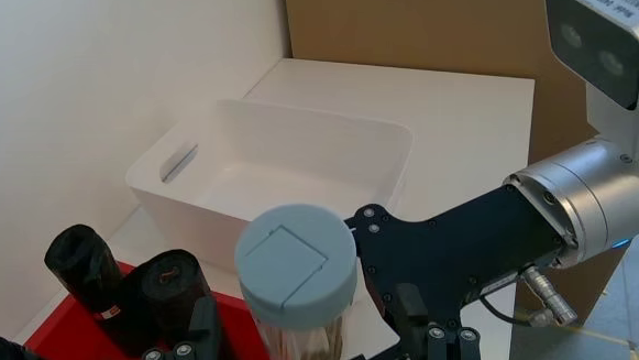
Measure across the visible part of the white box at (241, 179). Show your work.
Real size ≈ 29.6 cm
Endpoints: (151, 214), (390, 122)
Apparent size = √((390 - 151)² + (214 - 122)²) = 256 px
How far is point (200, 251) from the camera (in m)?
0.51
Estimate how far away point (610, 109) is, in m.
0.19
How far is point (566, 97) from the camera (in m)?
0.74
